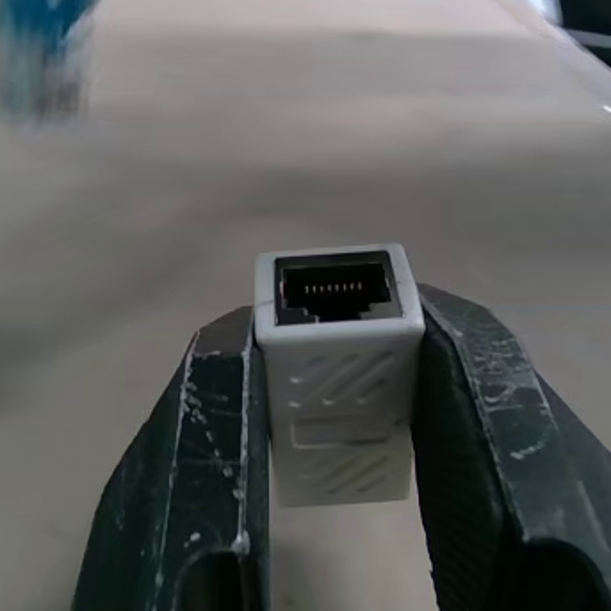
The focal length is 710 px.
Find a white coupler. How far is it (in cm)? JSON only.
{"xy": [339, 323], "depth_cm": 8.3}
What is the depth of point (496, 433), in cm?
6.5
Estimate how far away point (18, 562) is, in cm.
9.5
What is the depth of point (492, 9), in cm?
34.5
